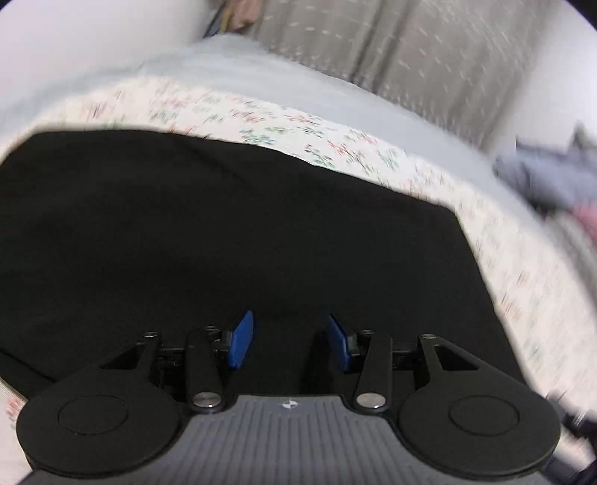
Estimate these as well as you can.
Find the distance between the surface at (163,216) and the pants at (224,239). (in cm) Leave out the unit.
4.1
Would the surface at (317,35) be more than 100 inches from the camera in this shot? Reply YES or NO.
NO.
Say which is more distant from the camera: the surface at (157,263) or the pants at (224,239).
pants at (224,239)
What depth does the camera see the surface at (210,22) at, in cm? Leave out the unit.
143.8
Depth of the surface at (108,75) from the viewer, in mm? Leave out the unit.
349
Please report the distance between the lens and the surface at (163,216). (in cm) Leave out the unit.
15.6
